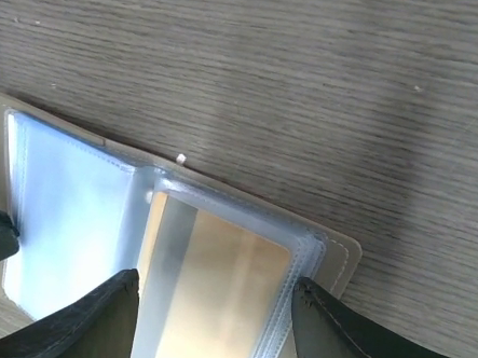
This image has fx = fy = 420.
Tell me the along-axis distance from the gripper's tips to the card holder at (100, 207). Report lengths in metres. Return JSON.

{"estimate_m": 0.034}

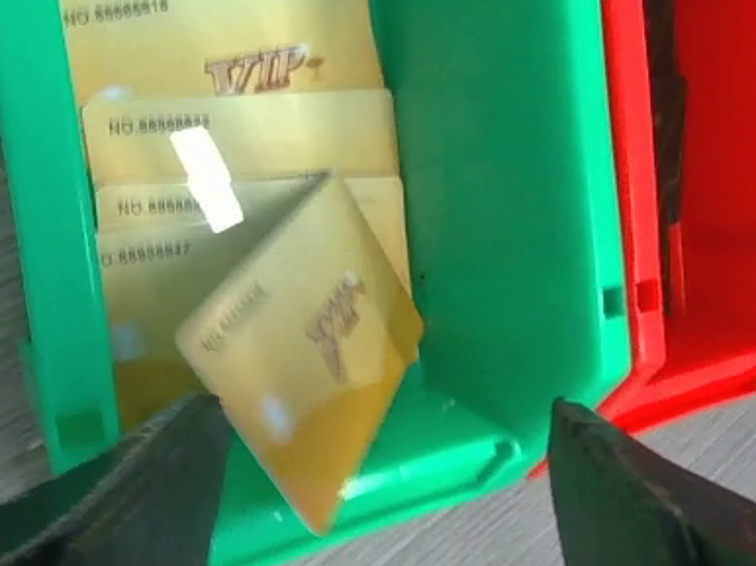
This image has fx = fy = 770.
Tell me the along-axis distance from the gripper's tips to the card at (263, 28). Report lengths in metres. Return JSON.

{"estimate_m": 0.105}

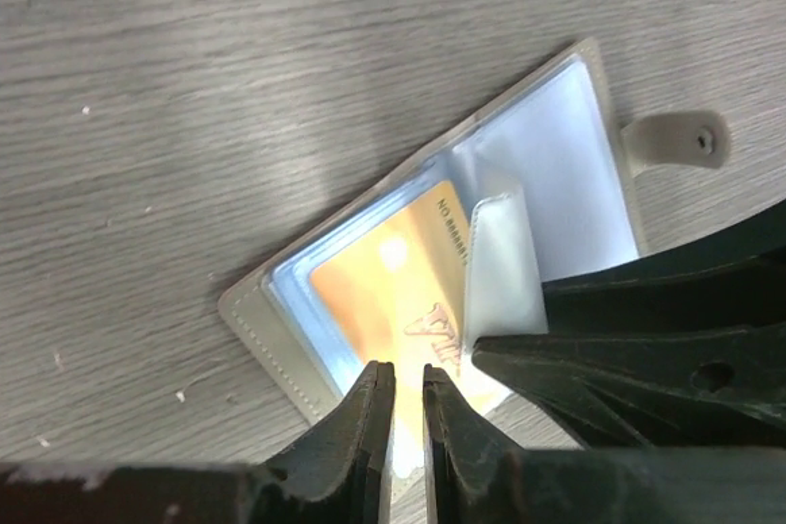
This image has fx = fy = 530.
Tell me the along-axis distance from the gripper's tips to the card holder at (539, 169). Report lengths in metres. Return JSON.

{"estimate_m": 0.083}

